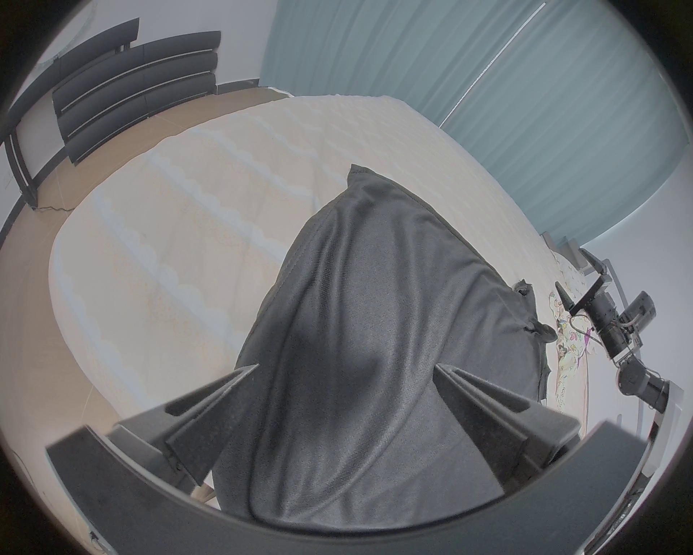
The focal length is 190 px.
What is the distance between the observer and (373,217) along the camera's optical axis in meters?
0.21

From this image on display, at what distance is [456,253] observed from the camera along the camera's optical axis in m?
0.25

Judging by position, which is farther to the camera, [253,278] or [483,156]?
[483,156]

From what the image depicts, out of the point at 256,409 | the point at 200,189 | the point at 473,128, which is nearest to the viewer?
the point at 256,409

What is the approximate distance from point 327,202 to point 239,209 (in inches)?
3.81

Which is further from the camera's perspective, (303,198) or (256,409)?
(303,198)

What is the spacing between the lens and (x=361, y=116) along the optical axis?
1.292 feet

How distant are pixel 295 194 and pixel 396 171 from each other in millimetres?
212

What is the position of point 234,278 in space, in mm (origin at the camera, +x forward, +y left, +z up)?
(133, 87, -1)

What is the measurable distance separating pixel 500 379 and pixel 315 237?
0.31 metres

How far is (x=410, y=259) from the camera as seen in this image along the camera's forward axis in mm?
208

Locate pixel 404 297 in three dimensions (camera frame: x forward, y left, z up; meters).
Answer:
(0.185, -0.059, -0.020)

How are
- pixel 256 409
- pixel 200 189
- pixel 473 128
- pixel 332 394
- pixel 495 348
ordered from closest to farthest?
pixel 256 409 < pixel 332 394 < pixel 200 189 < pixel 495 348 < pixel 473 128

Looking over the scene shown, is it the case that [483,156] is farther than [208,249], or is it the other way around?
[483,156]

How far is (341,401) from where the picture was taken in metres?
0.12

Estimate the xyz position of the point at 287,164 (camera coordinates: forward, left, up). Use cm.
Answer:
(21.0, 7.3, 14.3)

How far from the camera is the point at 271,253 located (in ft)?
0.51

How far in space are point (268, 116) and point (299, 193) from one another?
18.9 centimetres

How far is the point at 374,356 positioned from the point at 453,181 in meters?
0.49

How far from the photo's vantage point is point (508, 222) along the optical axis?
540mm

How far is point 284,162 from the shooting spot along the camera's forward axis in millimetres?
209

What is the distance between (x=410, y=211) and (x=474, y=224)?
22.6cm

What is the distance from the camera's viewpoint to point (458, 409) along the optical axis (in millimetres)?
63
